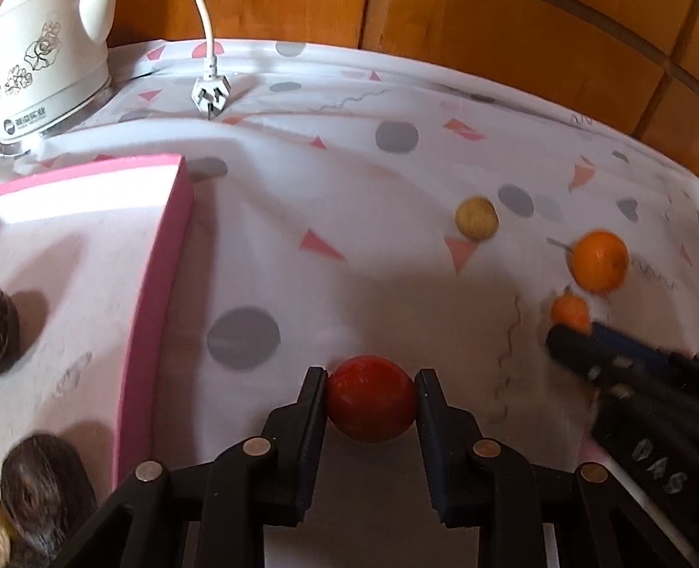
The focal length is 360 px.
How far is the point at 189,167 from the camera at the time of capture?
203 millimetres

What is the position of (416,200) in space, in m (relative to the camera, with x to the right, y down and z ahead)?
(0.042, -0.053, 0.220)

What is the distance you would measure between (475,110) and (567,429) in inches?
11.95

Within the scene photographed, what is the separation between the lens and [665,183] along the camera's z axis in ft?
1.070

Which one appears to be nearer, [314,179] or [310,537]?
[310,537]

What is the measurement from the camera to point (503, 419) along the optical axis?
13.7 cm

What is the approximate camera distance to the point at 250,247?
174 millimetres

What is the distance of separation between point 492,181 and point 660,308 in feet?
0.554

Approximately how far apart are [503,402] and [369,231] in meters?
0.112

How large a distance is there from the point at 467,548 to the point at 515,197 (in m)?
0.231

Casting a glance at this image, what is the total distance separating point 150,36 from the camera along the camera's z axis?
1.018 feet

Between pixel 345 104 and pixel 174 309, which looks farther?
pixel 345 104

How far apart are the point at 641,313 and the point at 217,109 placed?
0.366 meters

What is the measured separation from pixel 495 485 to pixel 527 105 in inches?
16.21

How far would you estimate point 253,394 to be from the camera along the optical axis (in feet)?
0.425

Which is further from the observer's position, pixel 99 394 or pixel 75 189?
pixel 75 189

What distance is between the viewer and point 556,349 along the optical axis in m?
0.140

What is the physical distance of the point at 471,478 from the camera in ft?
0.227

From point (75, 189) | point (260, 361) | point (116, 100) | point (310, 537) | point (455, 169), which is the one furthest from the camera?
point (116, 100)

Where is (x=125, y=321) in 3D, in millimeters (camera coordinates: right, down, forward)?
(-100, 17, 138)

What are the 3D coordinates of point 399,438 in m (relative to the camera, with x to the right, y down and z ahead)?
(0.019, 0.059, 0.127)

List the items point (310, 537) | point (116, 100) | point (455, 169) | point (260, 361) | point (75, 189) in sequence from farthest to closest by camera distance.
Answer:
1. point (116, 100)
2. point (455, 169)
3. point (75, 189)
4. point (260, 361)
5. point (310, 537)

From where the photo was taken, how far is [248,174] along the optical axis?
0.205 meters
